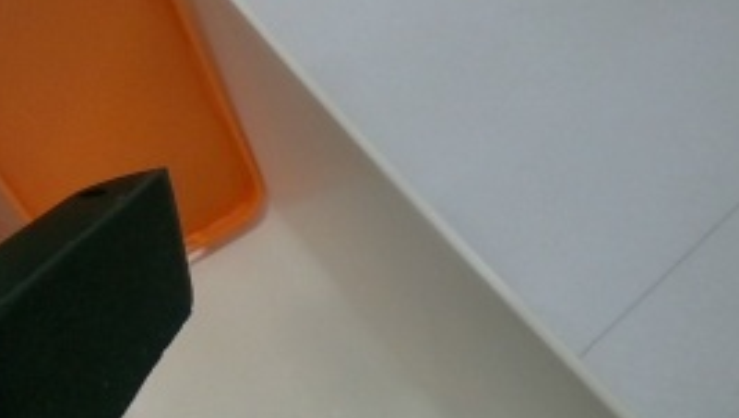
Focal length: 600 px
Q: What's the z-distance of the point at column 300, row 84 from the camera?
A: roughly 16.5 centimeters
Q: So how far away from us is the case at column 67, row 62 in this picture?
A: roughly 19.8 centimeters
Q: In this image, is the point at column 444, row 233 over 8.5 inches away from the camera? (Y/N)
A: N
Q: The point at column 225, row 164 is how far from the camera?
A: roughly 23.5 centimeters
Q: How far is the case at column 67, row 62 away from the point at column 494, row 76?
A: roughly 18.8 centimeters
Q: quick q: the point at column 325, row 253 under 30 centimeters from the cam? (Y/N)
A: Y
